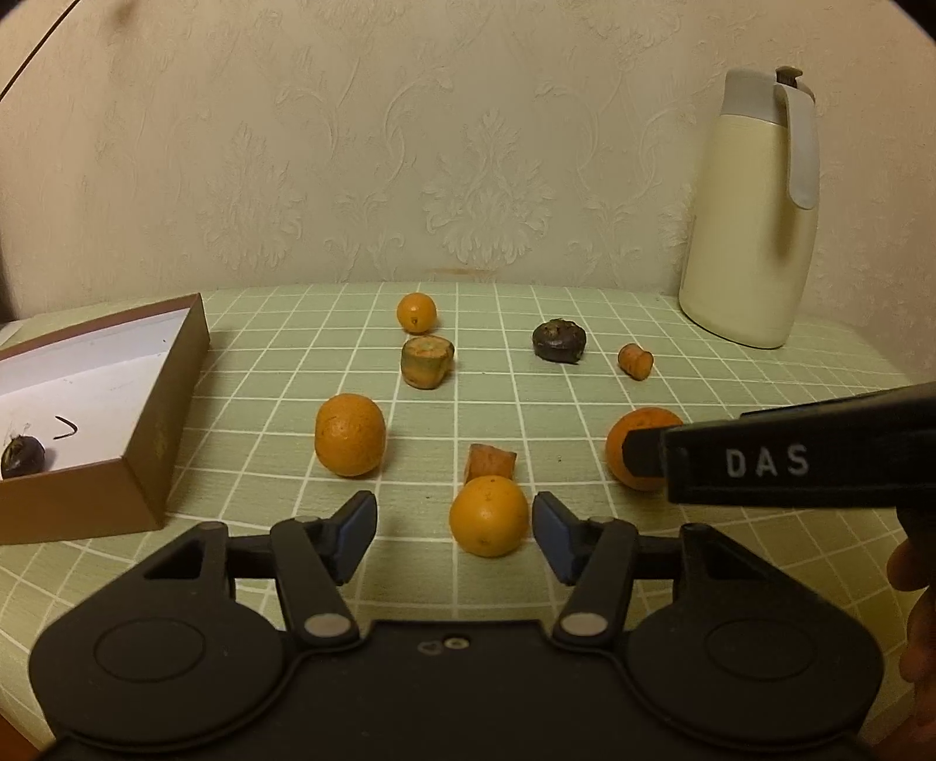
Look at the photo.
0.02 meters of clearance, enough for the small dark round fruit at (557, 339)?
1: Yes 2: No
2
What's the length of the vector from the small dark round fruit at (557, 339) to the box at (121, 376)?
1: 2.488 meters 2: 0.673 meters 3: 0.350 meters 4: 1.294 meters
3
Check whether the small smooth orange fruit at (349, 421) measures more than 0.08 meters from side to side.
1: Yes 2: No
2
